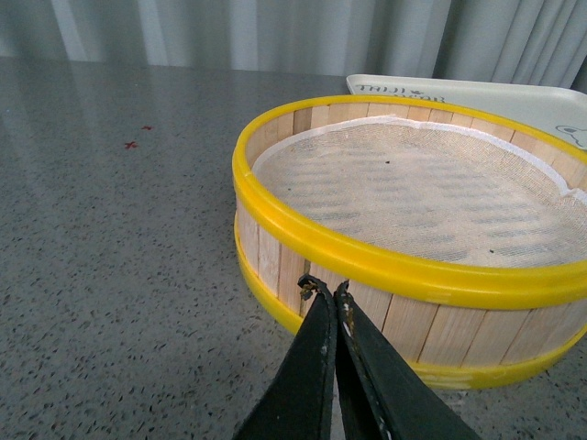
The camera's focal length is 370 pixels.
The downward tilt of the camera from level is 34 degrees.
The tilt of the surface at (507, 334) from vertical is 0 degrees.
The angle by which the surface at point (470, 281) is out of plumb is 26 degrees.
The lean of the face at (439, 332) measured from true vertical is 1 degree.
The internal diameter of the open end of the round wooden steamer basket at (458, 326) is 21.6 cm.
